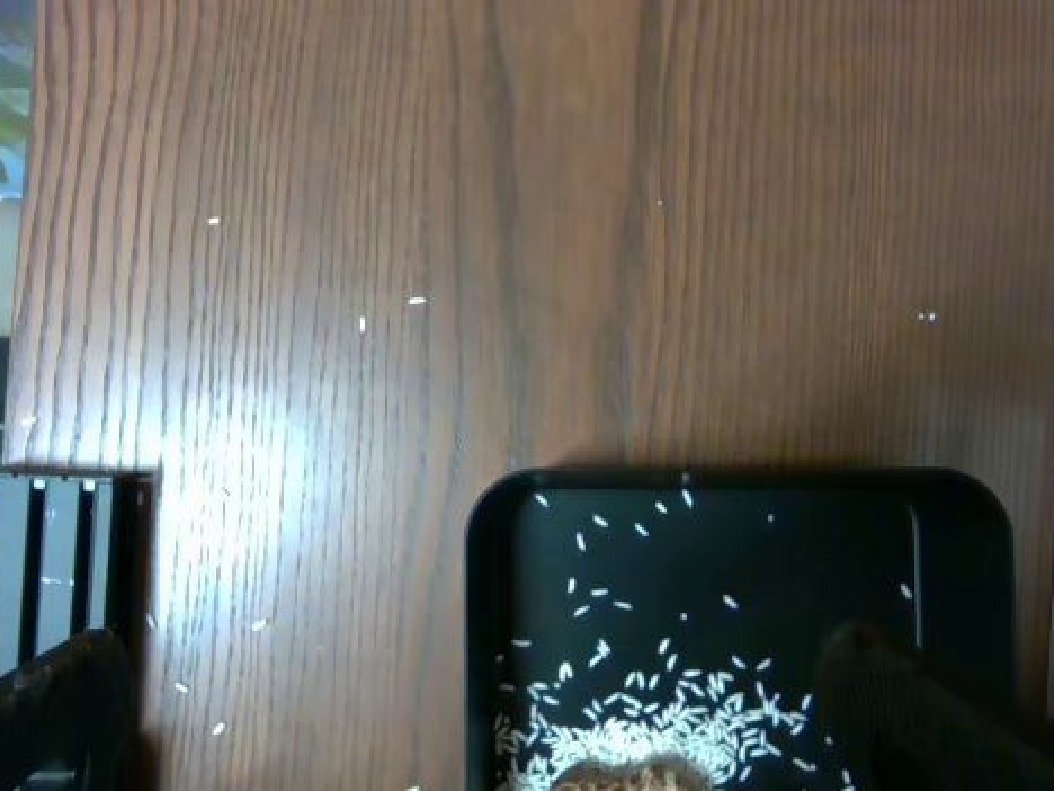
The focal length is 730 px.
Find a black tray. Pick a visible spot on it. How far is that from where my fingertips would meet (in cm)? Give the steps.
Where the fingertips would meet: at (468, 666), depth ≈ 9.5 cm
Black tray: at (798, 541), depth ≈ 28.6 cm
Forward = object depth - fingertip depth = 28.6 - 9.5 = 19.1 cm
Right of the fingertips ≈ 12.8 cm
Down from the fingertips ≈ 1.9 cm
Distance = sqrt(forward^2 + right^2 + down^2) = sqrt(19.1^2 + 12.8^2 + 1.9^2) = 23.1 cm
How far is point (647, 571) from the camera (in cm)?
28.8
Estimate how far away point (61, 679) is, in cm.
7.9
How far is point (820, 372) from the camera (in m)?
0.292
